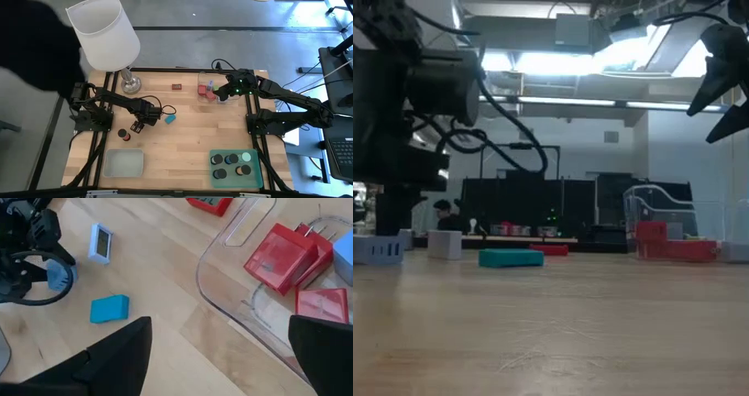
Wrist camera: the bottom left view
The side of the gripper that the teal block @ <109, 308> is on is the left.
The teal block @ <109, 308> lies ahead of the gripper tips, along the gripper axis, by 250 millimetres.
